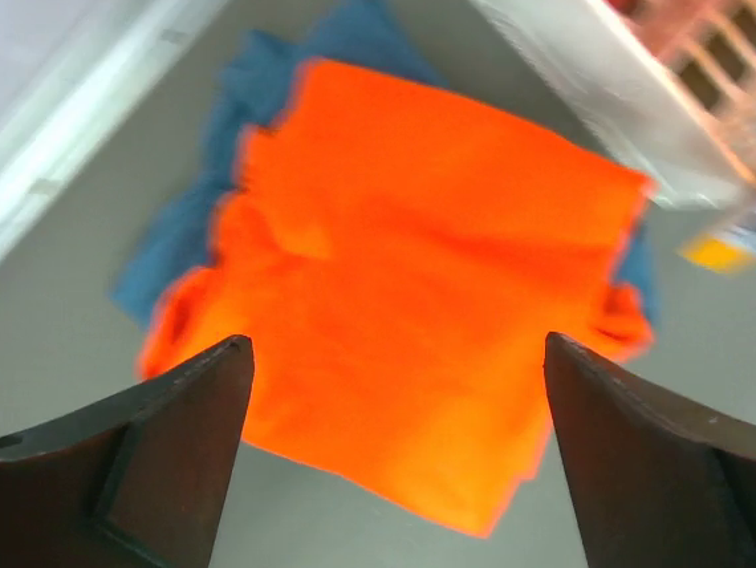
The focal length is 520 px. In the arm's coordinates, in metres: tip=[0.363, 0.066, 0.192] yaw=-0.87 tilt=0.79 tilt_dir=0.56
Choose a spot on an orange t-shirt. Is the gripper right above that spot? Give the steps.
Orange t-shirt: at (413, 293)
Going straight down, the gripper lands at: (369, 299)
Error right in the picture ~ 0.020 m
Error up in the picture ~ 0.002 m
Picture right, in the arm's axes = (cos(yaw), sin(yaw)) = (cos(-0.87), sin(-0.87)) = (0.645, -0.764)
Picture up, in the arm's axes = (-sin(yaw), cos(yaw)) = (0.764, 0.645)
Move = error right * picture right + error up * picture up = 0.020 * (0.645, -0.764) + 0.002 * (0.764, 0.645) = (0.014, -0.014) m
Goal = tip + move = (0.363, 0.066) + (0.014, -0.014) = (0.377, 0.052) m
Length of the move = sqrt(0.014**2 + (-0.014)**2) = 0.01980 m
Lined up (within 0.02 m)? 0.01980 < 0.02, so yes
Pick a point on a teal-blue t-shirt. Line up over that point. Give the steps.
Teal-blue t-shirt: at (273, 80)
Going straight down, the gripper lands at: (369, 299)
Error right in the picture ~ -0.048 m
Error up in the picture ~ 0.112 m
Picture right, in the arm's axes = (cos(yaw), sin(yaw)) = (cos(-0.87), sin(-0.87)) = (0.645, -0.764)
Picture up, in the arm's axes = (-sin(yaw), cos(yaw)) = (0.764, 0.645)
Move = error right * picture right + error up * picture up = -0.048 * (0.645, -0.764) + 0.112 * (0.764, 0.645) = (0.055, 0.109) m
Goal = tip + move = (0.363, 0.066) + (0.055, 0.109) = (0.418, 0.175) m
Length of the move = sqrt(0.055**2 + 0.109**2) = 0.122 m
Already lined up (within 0.02 m)? 0.122 >= 0.02, so no
